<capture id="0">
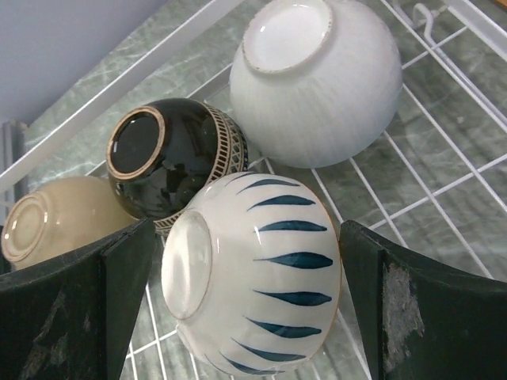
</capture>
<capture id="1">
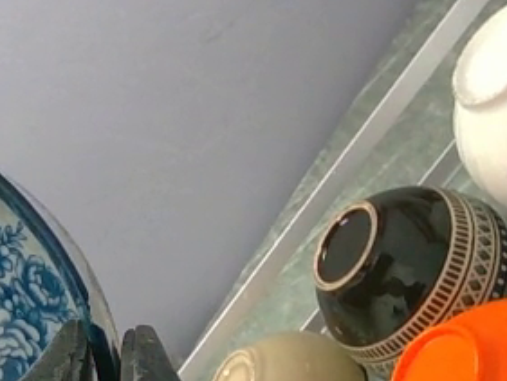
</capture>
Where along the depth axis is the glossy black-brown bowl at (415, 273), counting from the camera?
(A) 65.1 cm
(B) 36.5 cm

(B) 36.5 cm

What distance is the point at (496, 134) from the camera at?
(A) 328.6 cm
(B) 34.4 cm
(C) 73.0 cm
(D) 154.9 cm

(B) 34.4 cm

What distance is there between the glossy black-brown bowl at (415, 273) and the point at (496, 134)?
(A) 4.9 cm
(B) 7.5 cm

(B) 7.5 cm

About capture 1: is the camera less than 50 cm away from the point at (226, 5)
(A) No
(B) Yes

(A) No

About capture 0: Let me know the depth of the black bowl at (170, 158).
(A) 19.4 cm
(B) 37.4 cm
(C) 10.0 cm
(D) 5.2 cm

(A) 19.4 cm

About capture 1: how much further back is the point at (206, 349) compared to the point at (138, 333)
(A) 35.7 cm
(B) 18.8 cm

(A) 35.7 cm

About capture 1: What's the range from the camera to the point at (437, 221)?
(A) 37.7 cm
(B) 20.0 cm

(A) 37.7 cm

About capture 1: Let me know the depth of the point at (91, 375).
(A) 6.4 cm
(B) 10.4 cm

(B) 10.4 cm

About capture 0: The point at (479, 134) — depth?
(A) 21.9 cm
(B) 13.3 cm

(A) 21.9 cm

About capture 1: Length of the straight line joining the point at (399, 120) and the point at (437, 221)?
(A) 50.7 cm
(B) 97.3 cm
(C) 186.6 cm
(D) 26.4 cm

(D) 26.4 cm

